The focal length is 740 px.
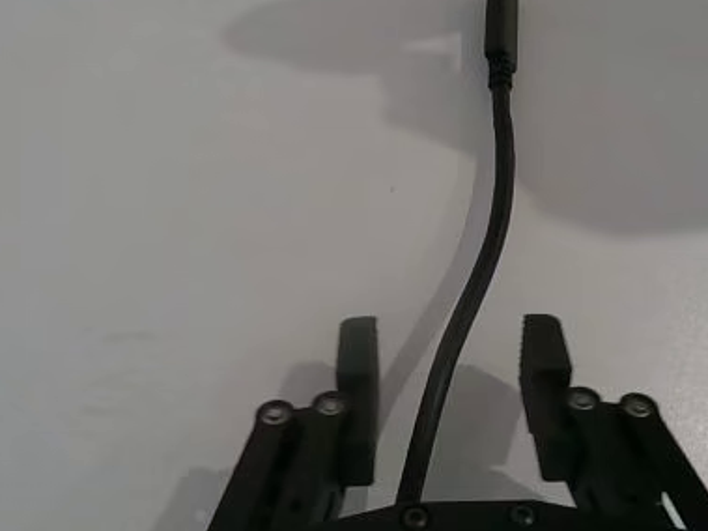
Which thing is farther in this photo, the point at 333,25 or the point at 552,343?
the point at 333,25

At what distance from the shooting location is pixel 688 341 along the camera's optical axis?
19.1cm

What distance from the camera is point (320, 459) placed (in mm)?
142

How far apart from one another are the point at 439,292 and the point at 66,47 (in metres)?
0.14

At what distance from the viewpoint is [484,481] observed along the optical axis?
179 millimetres

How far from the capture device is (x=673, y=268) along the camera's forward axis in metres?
0.20

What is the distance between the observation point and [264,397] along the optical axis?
190 mm

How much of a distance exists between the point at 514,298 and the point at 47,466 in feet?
0.41

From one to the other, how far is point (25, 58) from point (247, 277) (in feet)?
0.34

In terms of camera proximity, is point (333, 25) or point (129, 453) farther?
point (333, 25)

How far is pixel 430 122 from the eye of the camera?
22.4cm

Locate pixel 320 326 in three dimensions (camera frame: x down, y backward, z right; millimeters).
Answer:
(16, -197, -9)

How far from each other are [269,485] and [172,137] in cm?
12.2

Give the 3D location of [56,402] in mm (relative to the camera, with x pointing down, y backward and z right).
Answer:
(35, -192, -75)

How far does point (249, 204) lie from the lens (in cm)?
21.3

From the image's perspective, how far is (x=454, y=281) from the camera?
0.660 feet
